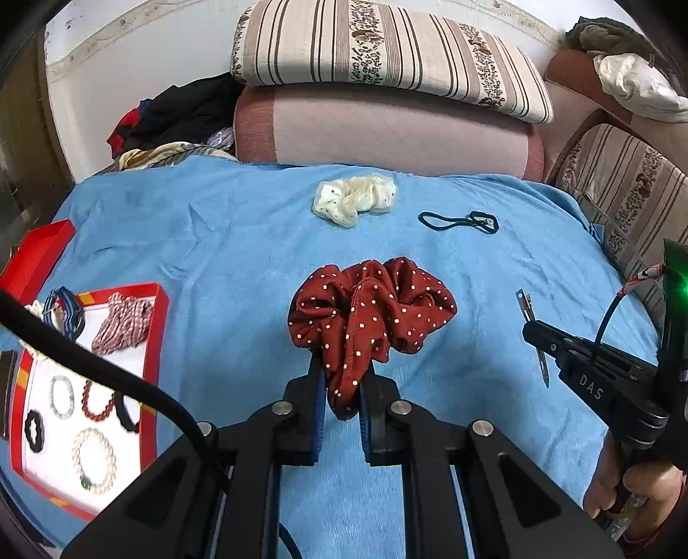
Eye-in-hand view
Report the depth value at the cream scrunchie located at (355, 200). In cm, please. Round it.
35
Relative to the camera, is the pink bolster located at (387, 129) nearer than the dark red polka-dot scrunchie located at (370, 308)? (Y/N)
N
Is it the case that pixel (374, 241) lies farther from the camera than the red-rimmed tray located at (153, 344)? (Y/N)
Y
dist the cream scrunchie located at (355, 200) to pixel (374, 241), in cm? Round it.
6
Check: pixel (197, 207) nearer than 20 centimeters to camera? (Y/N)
N
